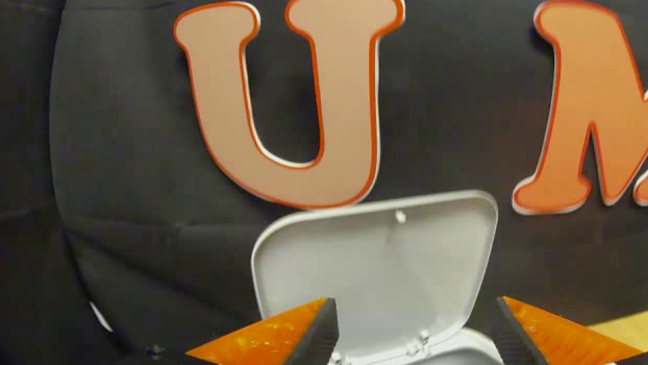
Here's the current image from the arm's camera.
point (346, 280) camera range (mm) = 244
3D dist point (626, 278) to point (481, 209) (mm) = 475
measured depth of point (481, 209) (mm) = 257
